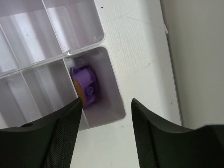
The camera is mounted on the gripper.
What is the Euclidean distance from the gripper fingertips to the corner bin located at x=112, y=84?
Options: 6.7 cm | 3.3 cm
3.3 cm

